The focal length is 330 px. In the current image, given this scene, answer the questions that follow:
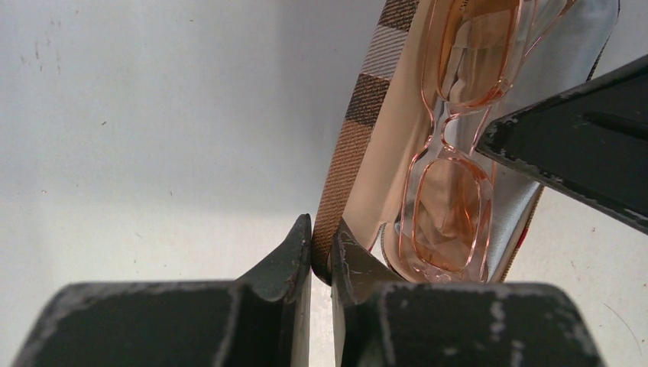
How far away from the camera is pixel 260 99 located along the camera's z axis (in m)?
0.18

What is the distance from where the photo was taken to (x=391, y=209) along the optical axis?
16.5 centimetres

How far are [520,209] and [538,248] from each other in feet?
0.16

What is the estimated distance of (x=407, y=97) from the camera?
0.486 ft

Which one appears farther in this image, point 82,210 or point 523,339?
point 82,210

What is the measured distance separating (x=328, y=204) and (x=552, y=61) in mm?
112

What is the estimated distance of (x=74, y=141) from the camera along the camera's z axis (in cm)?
19.5

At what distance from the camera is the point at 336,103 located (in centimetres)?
17.8

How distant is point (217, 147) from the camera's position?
188 mm

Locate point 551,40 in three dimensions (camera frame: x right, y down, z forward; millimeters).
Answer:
(93, -60, 134)

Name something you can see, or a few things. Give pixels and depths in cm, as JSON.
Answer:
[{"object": "plaid case", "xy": [359, 129], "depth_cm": 10.1}]

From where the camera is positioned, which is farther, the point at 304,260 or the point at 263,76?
the point at 263,76

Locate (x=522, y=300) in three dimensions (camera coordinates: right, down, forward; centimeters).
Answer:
(2.0, 1.2, 3.2)

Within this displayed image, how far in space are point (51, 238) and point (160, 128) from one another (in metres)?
0.10

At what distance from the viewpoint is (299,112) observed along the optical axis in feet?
0.59

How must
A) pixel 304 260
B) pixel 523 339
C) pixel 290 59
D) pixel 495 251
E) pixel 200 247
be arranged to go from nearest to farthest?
pixel 523 339 → pixel 304 260 → pixel 495 251 → pixel 290 59 → pixel 200 247

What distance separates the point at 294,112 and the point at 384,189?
66mm

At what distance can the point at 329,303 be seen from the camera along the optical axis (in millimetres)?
197
